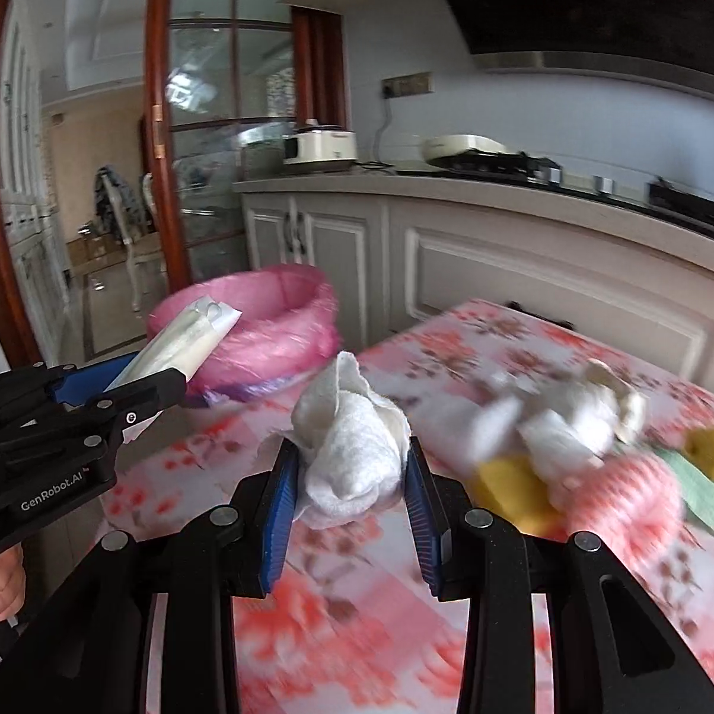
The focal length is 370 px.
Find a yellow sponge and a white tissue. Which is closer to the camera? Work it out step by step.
Yellow sponge: pixel (506, 487), depth ≈ 22.8 cm
White tissue: pixel (351, 434), depth ≈ 10.7 cm
Depths: 10.7 < 22.8
Closer: white tissue
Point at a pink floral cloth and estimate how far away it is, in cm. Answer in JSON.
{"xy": [351, 651], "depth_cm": 16.5}
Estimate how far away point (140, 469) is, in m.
0.298
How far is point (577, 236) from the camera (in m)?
0.448
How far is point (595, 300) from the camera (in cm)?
46.8
